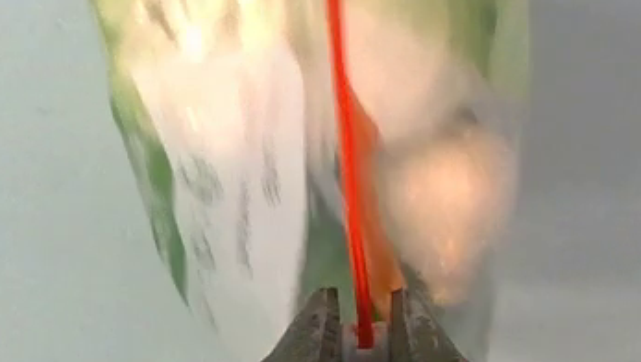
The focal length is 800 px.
[request] What's the z-distance of point <248, 180> from the camera?
a) 186 mm b) 323 mm
[reply] a
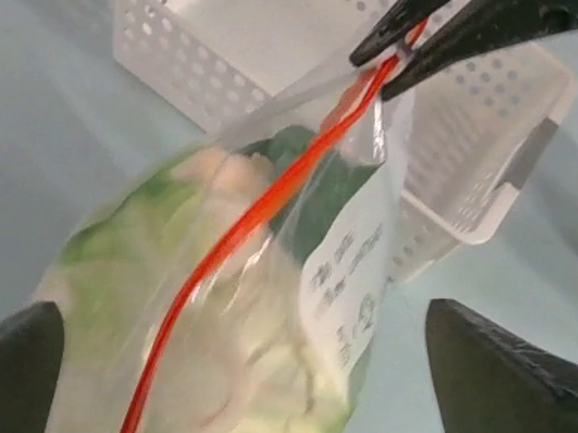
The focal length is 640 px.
[request] What's the z-distance of point <227, 324> from the camera?
a) 185 mm b) 129 mm
[reply] a
